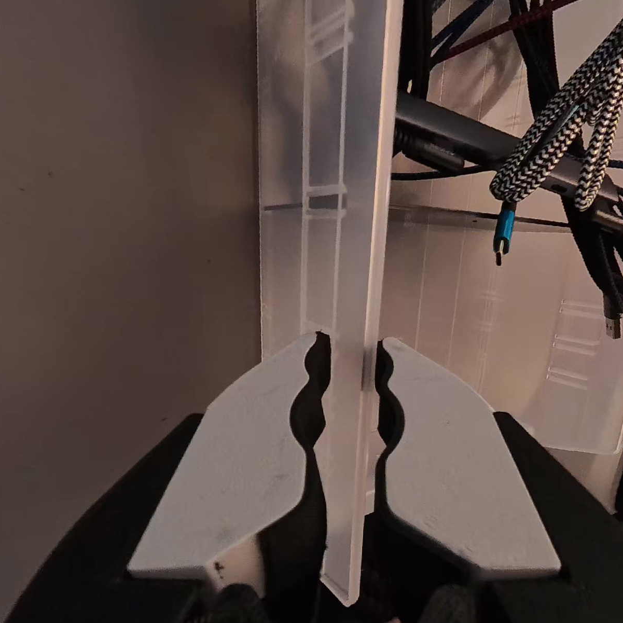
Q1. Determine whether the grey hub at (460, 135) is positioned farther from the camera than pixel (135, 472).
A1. Yes.

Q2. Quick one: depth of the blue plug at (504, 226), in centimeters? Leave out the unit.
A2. 17.1

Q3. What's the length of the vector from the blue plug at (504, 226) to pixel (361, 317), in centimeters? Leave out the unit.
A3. 8.4

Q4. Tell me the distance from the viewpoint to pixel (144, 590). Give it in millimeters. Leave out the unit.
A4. 59

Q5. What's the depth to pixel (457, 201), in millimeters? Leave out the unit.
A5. 261

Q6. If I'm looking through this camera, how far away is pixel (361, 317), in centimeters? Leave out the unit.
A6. 13.0

